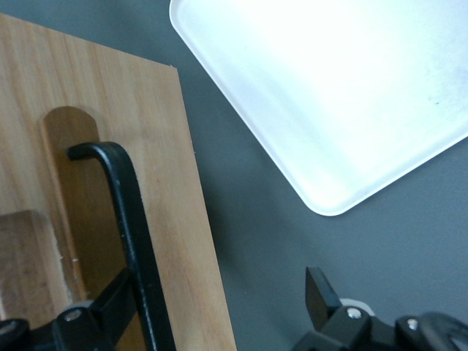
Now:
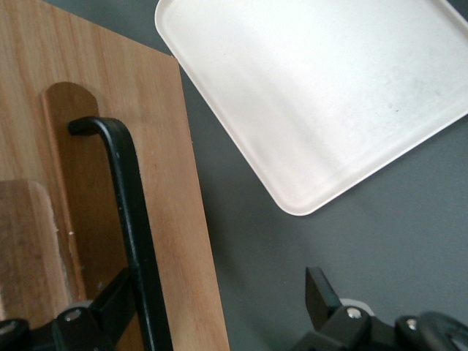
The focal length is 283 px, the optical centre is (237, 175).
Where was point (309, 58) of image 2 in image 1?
[338, 50]
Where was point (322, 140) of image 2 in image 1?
[354, 136]
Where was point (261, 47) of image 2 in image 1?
[285, 39]
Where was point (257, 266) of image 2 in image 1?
[284, 268]
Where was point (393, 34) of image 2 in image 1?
[433, 19]
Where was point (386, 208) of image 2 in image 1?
[424, 206]
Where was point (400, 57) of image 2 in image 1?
[441, 45]
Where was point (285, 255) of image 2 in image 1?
[314, 256]
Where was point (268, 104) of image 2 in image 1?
[293, 99]
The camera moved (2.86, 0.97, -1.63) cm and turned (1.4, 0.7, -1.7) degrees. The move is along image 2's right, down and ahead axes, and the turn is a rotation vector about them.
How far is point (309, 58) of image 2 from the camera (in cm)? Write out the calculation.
In image 1: (338, 50)
Lens distortion: small
Corrected for the turn = (338, 50) rotated by (-1.4, -0.7, 1.7) degrees = (337, 62)
Parallax in x = 337 - 309 = 28 px
Pixels from centre = 337 - 237 = 100 px
Depth = (focal length * move right - pixels from centre * move ahead) / parallax = (283 * 2.86 - 100 * (-1.63)) / 28 = (809.38 - (-163)) / 28 = 972.38 / 28 = 34.7 cm
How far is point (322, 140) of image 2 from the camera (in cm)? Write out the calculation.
In image 1: (354, 136)
Lens distortion: small
Corrected for the turn = (354, 136) rotated by (-1.4, -0.7, 1.7) degrees = (351, 147)
Parallax in x = 351 - 322 = 29 px
Pixels from centre = 351 - 237 = 114 px
Depth = (focal length * move right - pixels from centre * move ahead) / parallax = (283 * 2.86 - 114 * (-1.63)) / 29 = (809.38 - (-185.82)) / 29 = 995.2 / 29 = 34.3 cm
